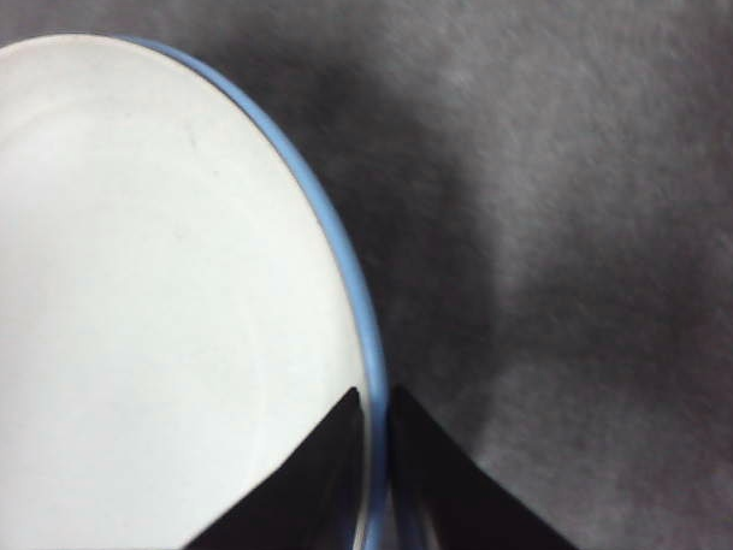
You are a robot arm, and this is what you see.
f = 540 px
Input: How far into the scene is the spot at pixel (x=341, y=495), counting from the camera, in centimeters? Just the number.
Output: 8.7
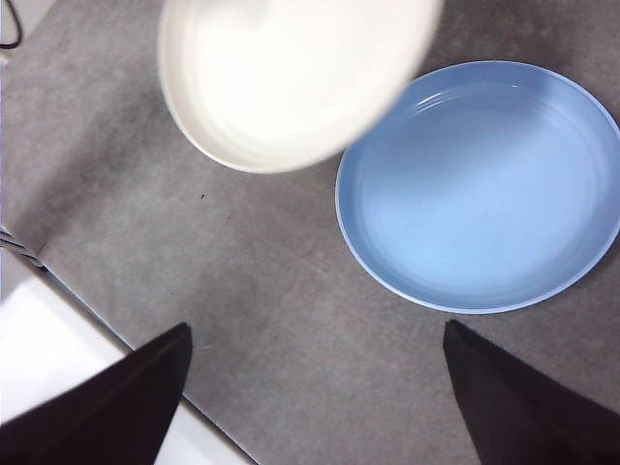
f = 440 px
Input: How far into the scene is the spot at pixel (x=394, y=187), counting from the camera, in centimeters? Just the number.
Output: 35.4
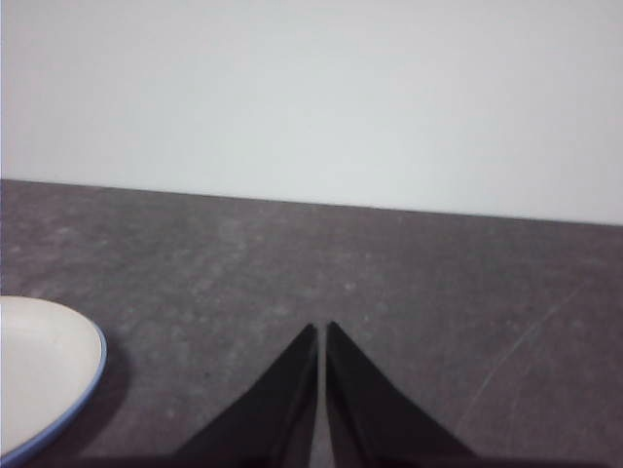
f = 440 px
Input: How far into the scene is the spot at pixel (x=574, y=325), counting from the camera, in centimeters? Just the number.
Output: 43.6
